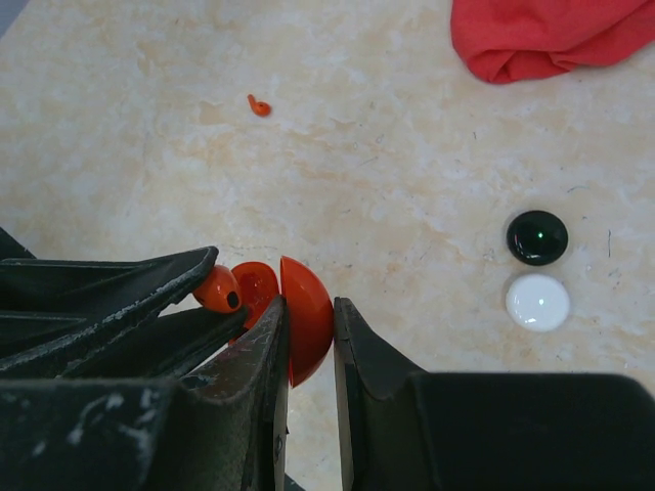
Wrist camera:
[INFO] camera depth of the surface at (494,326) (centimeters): 35.0
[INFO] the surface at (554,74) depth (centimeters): 37.8
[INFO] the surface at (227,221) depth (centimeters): 41.2
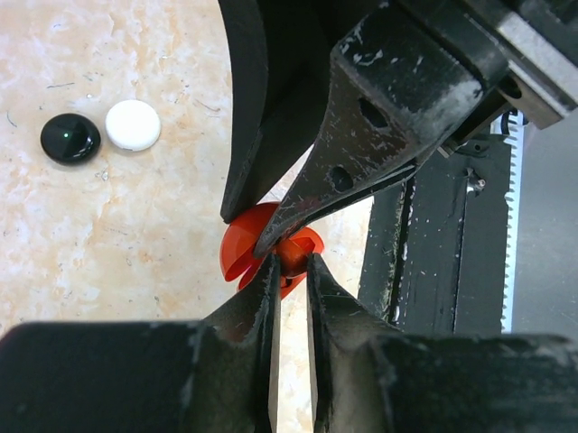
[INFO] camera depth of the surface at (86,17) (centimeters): 35.9
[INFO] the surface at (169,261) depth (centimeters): 32.8
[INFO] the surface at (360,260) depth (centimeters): 35.9
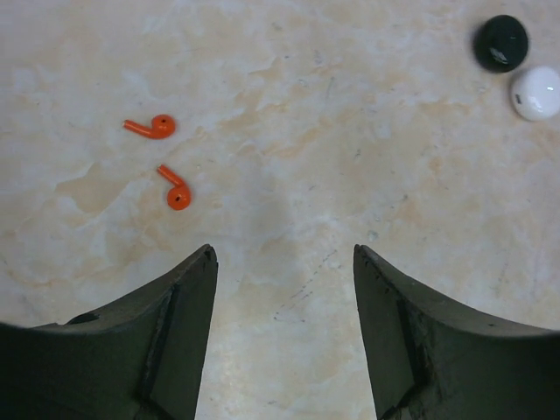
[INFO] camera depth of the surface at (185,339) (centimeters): 10.2
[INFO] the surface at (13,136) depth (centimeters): 20.9
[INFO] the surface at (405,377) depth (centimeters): 8.3
